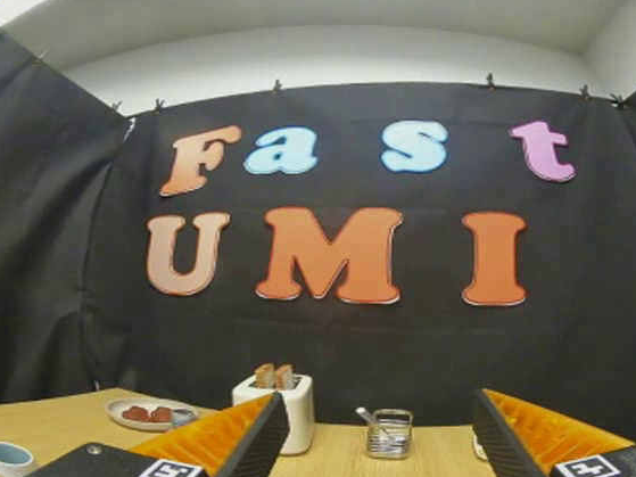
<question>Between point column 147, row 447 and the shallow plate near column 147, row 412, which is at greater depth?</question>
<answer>the shallow plate near column 147, row 412</answer>
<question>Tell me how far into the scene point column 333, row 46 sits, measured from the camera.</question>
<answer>1.76 metres</answer>
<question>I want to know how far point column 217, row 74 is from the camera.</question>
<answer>1.74 metres</answer>
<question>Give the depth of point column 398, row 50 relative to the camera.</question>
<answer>1.72 metres</answer>
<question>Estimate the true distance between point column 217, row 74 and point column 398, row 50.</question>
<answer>0.95 metres</answer>
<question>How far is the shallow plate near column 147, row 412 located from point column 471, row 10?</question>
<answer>2.49 metres</answer>
